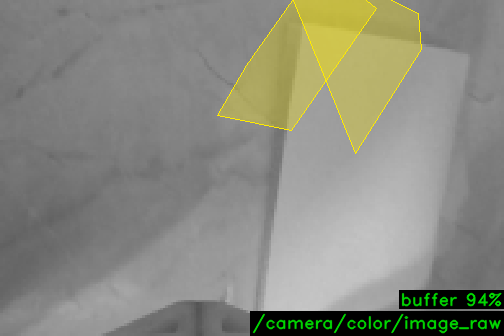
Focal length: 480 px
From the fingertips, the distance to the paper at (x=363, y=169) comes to 0.10 m.
